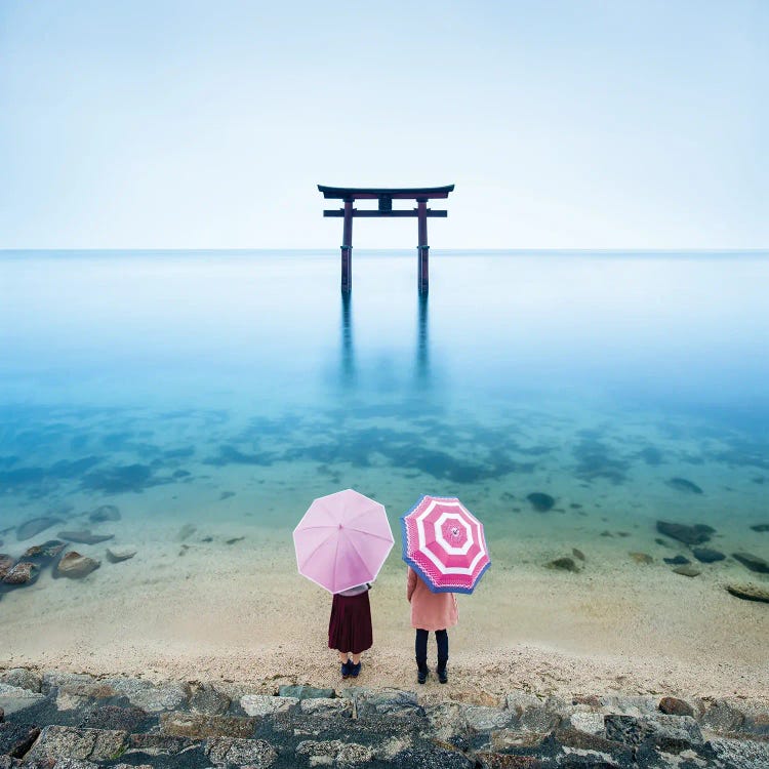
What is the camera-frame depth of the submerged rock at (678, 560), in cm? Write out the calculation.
Edge pixels: (663, 560), (688, 559)
Actual span parallel to the image plane ≈ 33.1 cm
Apparent span = √((688 − 663)² + (560 − 559)²) = 25 px
Focal length ≈ 530 px
Distance from the camera = focal length × actual span ÷ apparent span = 530 × 33.1 ÷ 25 = 701.7 cm
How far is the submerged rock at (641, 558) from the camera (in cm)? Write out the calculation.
Edge pixels: (629, 556), (653, 560)
Actual span parallel to the image plane ≈ 33.1 cm
Apparent span = √((653 − 629)² + (560 − 556)²) = 24 px
Distance from the camera = focal length × actual span ÷ apparent span = 530 × 33.1 ÷ 24 = 731.0 cm
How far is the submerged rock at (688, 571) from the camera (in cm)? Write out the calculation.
Edge pixels: (673, 568), (700, 574)
Actual span parallel to the image plane ≈ 35.6 cm
Apparent span = √((700 − 673)² + (574 − 568)²) = 28 px
Distance from the camera = focal length × actual span ÷ apparent span = 530 × 35.6 ÷ 28 = 673.9 cm
